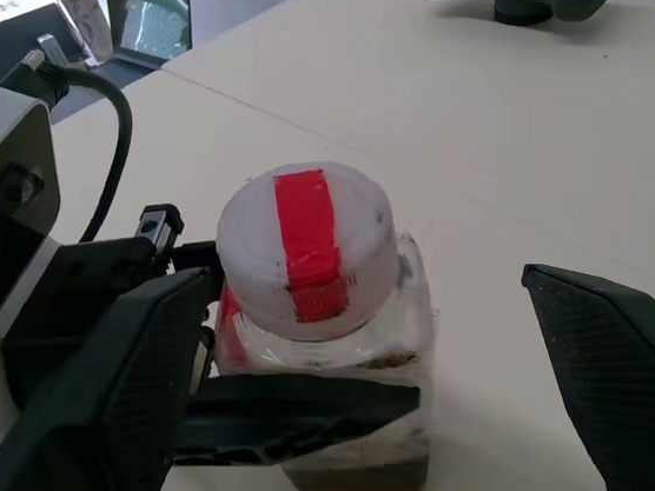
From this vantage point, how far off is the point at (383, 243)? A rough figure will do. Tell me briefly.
Approximately 4 inches.
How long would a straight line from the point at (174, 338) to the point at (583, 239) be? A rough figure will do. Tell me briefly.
About 11 inches apart.
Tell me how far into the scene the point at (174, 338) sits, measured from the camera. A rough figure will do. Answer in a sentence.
It's about 3 inches away.
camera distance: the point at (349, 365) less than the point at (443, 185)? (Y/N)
Y
